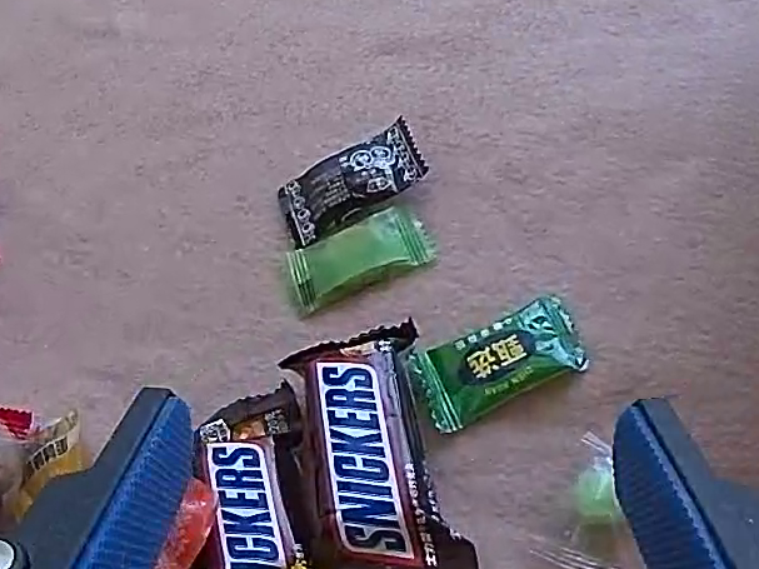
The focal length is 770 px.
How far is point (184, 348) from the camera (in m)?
0.241
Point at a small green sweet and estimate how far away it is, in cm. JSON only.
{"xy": [590, 500], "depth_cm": 17.5}
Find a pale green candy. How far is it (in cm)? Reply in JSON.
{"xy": [360, 260], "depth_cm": 24.0}
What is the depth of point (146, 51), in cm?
33.9
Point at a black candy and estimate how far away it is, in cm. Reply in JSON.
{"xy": [354, 181], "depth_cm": 25.5}
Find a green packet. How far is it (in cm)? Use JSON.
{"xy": [493, 375], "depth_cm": 20.6}
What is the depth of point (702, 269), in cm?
21.6
